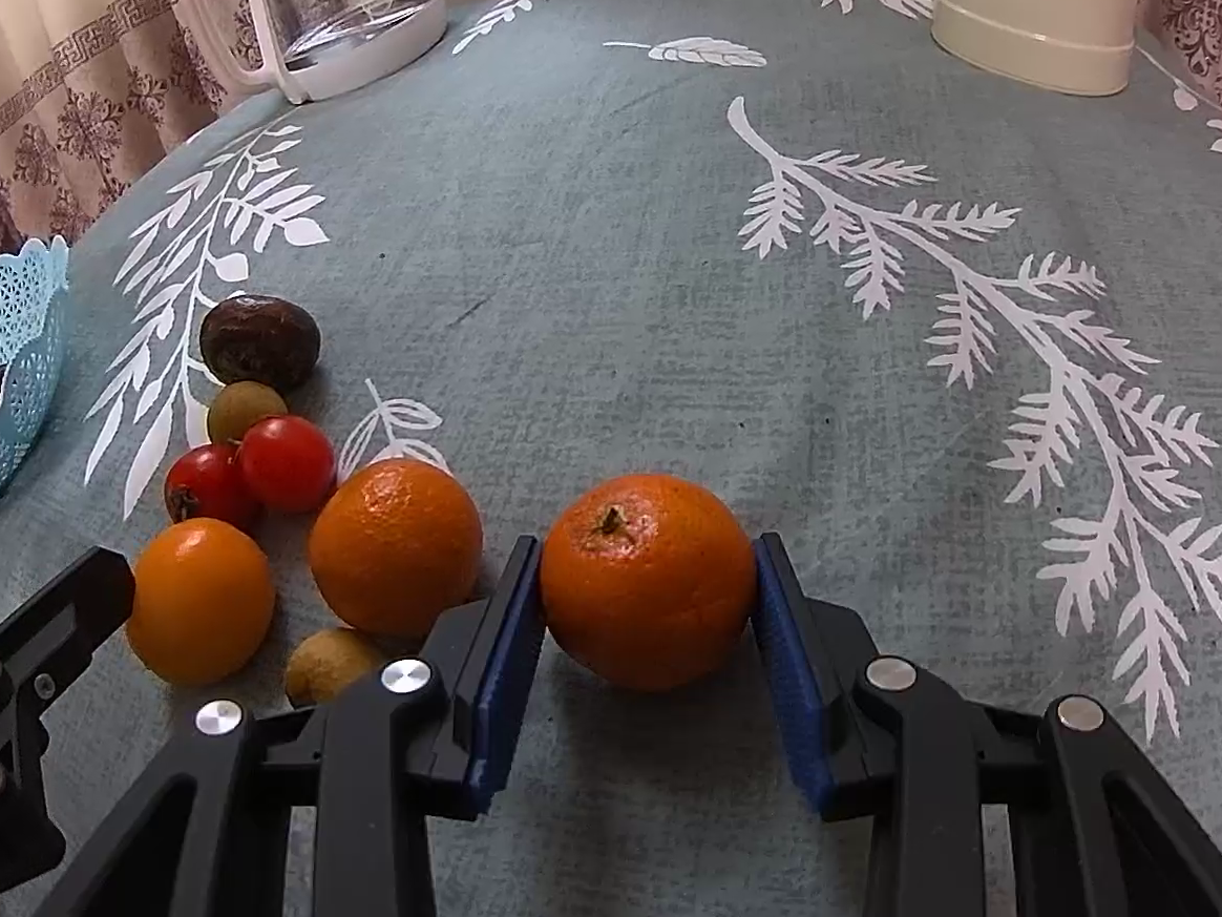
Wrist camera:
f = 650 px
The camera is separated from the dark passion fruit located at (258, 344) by 175 millimetres.
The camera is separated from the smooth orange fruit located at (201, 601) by 110 millimetres.
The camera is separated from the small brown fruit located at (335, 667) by 109 millimetres.
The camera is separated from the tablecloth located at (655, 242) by 212 millimetres.
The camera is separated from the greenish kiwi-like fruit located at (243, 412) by 165 millimetres.
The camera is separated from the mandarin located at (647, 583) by 99 millimetres.
